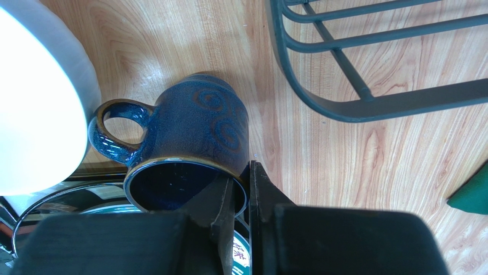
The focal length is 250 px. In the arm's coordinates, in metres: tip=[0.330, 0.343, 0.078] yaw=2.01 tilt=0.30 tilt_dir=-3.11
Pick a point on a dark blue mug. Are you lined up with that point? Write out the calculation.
Dark blue mug: at (195, 123)
Where the gripper would land: (231, 116)
Gap right in the image: about -0.022 m
Gap up in the image: about 0.038 m (measured in the arm's xy plane; from this camera angle, the point appears below the landing spot)
Image right, in the arm's axes = (cos(yaw), sin(yaw)) = (cos(2.01), sin(2.01)) = (-0.425, 0.905)
Image up, in the arm's axes = (-sin(yaw), cos(yaw)) = (-0.905, -0.425)
Move = gap right * image right + gap up * image up = -0.022 * (-0.425, 0.905) + 0.038 * (-0.905, -0.425) = (-0.025, -0.036) m
Target = tip + move = (0.330, 0.343) + (-0.025, -0.036) = (0.305, 0.307) m
Length of the move = sqrt((-0.025)^2 + (-0.036)^2) = 0.044 m
Lined up (within 0.02 m)? 0.044 >= 0.02, so no
